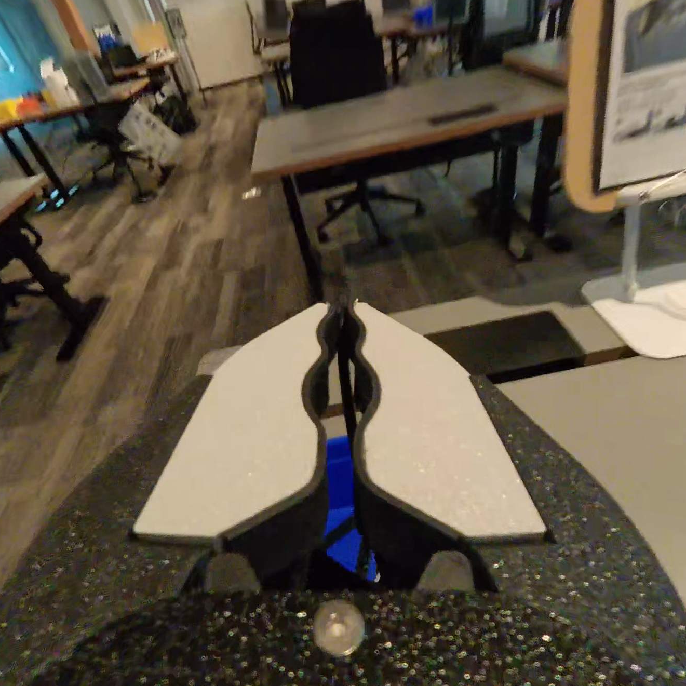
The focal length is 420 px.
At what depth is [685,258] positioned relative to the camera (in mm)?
619

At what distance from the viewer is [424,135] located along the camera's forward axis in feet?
4.908

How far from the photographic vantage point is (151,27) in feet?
15.086

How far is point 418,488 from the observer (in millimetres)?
72

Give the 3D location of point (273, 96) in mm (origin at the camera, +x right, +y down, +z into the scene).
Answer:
(-688, -2493, 4221)

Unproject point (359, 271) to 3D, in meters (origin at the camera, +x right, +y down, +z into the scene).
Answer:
(0.092, -0.379, 2.207)

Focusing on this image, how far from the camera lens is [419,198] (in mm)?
2738

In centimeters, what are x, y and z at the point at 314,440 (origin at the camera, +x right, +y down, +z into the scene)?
(-0.5, 1.9, 8.0)

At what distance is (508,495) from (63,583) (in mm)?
68

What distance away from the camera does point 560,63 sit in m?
1.668

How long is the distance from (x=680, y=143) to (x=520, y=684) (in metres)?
0.605

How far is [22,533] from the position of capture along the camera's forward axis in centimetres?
140.9

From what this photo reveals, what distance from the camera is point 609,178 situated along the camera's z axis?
476mm

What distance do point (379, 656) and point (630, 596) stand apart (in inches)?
1.44

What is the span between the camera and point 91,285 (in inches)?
105.32
